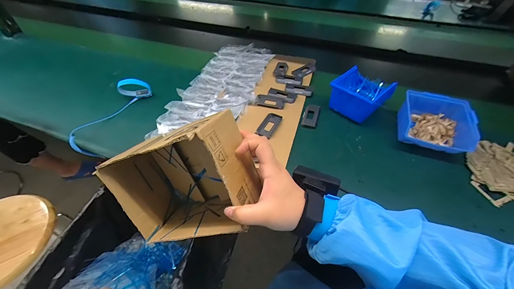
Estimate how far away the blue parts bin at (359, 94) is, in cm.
57.7
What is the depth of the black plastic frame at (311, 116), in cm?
57.0
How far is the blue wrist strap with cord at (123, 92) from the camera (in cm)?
57.2
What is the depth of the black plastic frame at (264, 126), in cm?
55.0
